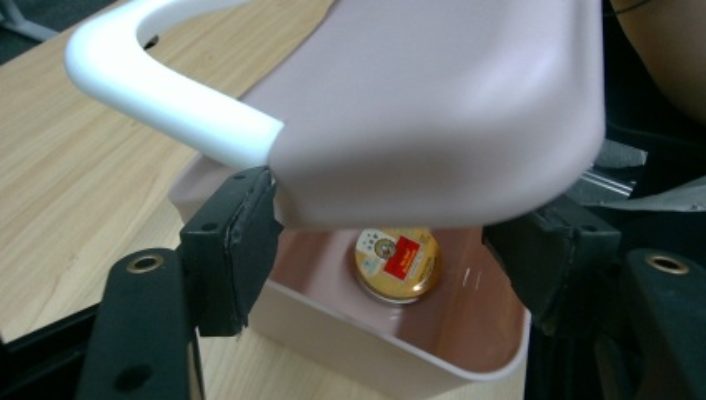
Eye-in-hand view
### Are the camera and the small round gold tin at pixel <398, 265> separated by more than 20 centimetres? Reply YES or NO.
YES

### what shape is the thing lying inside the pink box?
it's round, like a short disc.

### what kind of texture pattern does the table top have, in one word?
woodgrain

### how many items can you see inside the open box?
there's just one item in it.

